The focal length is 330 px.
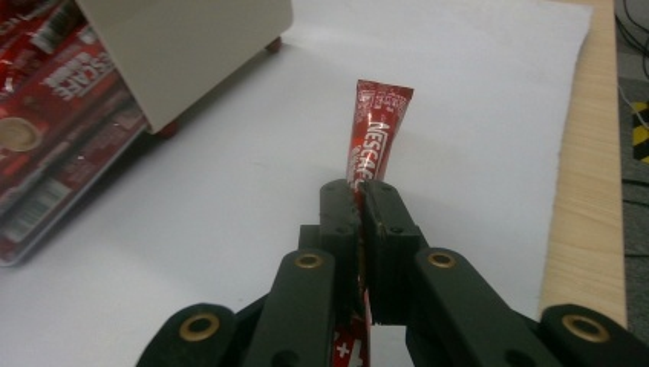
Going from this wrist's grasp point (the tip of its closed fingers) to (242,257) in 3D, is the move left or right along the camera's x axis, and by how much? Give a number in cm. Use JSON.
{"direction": "left", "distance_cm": 4.9}

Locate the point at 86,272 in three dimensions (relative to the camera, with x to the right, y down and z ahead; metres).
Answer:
(-0.119, 0.045, 0.166)

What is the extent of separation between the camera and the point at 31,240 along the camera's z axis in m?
0.17

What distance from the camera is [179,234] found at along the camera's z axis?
177 mm

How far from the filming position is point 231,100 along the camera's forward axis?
250mm

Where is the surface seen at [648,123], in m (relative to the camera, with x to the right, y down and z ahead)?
(1.045, -0.194, 1.067)

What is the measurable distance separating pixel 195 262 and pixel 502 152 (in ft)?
0.61

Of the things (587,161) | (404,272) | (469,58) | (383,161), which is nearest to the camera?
(404,272)

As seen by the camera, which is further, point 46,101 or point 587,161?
point 587,161

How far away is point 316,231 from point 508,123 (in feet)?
0.61

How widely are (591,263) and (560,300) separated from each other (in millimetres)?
31

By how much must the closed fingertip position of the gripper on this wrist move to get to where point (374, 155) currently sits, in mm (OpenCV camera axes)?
(11, -17, 16)

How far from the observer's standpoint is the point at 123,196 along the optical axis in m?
0.20

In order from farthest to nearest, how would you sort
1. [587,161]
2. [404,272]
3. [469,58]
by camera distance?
[469,58] > [587,161] > [404,272]

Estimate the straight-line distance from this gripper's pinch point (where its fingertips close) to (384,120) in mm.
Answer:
49

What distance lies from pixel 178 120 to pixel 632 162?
1.31 meters

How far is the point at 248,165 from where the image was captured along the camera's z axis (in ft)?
0.67

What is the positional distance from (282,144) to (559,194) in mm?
167

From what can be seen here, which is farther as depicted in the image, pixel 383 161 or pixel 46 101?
pixel 46 101

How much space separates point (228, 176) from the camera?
201mm

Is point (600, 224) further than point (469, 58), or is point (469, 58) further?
point (469, 58)

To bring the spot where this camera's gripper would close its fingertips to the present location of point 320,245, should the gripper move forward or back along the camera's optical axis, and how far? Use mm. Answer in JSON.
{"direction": "back", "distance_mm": 33}

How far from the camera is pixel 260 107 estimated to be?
0.24m

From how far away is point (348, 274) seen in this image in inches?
3.13

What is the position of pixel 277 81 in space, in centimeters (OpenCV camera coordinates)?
(-3.6, -8.0, 26.2)

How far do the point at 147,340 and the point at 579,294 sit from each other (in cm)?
19.5

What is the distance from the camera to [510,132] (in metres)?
0.21
